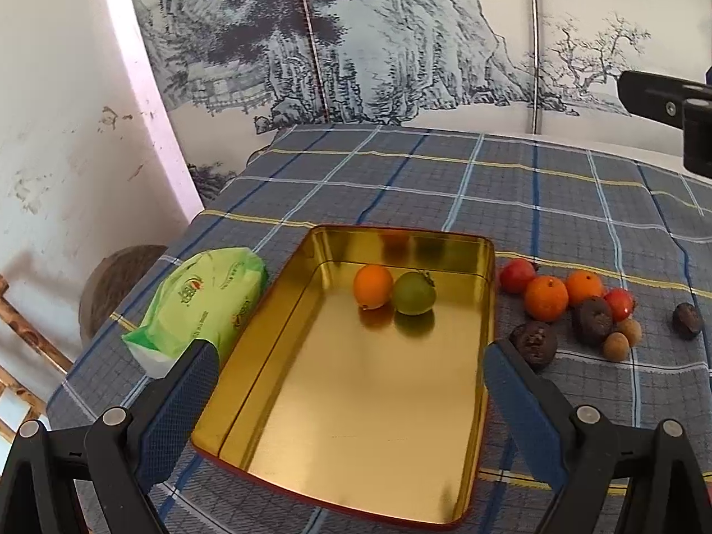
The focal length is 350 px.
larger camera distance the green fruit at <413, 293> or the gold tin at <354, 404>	The green fruit.
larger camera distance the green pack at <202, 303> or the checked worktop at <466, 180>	The checked worktop.
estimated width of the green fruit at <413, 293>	37 millimeters.
